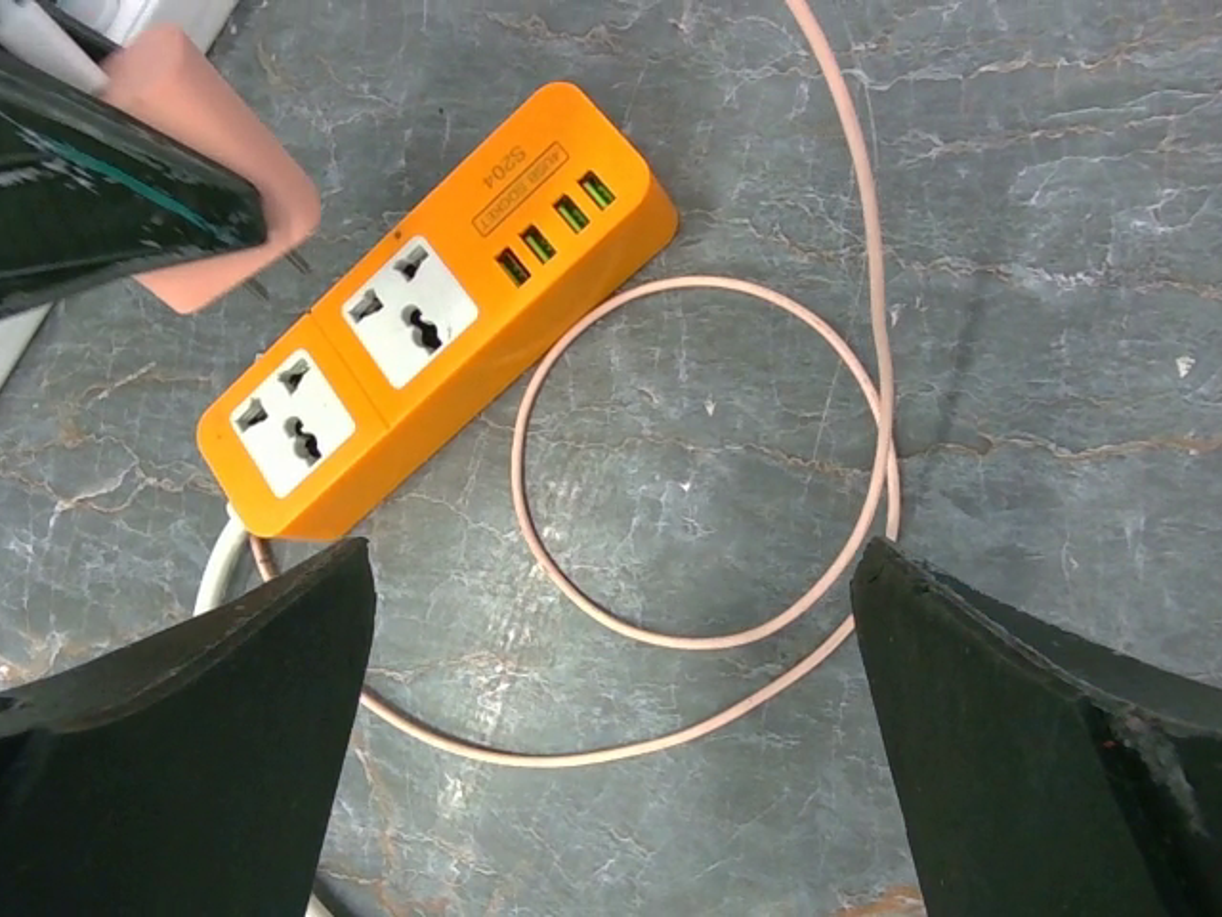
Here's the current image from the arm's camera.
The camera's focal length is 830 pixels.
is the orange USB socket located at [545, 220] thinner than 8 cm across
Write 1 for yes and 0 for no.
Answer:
1
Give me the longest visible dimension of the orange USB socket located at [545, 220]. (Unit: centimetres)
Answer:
~15.7 cm
